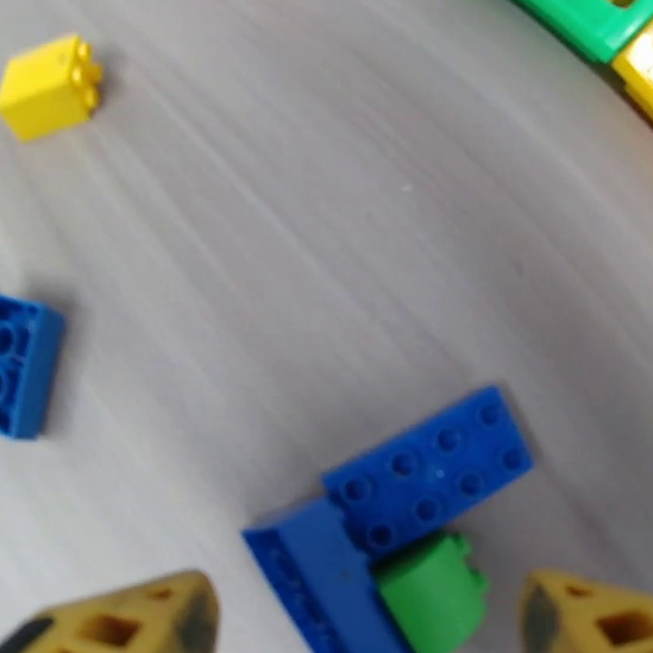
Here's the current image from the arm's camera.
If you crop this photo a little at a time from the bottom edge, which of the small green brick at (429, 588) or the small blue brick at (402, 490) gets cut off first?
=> the small green brick
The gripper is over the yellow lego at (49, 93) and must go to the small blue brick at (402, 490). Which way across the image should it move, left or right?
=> right
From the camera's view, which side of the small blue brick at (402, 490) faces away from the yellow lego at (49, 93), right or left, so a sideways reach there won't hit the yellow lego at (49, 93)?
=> right
